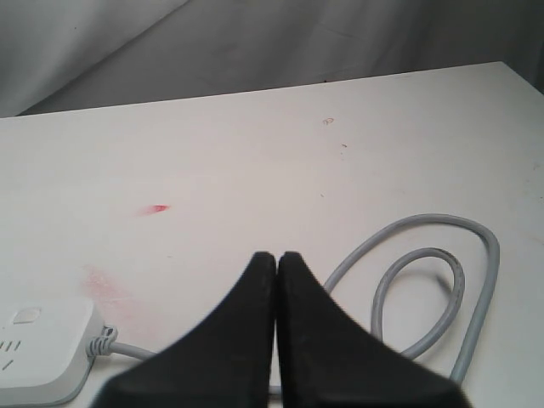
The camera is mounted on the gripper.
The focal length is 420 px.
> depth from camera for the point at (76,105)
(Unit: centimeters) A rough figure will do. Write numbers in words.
One hundred one centimetres
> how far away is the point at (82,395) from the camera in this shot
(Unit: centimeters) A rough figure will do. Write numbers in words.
Twenty-nine centimetres
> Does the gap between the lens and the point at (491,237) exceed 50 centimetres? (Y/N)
N
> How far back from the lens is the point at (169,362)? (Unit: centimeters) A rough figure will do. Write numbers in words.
Six centimetres
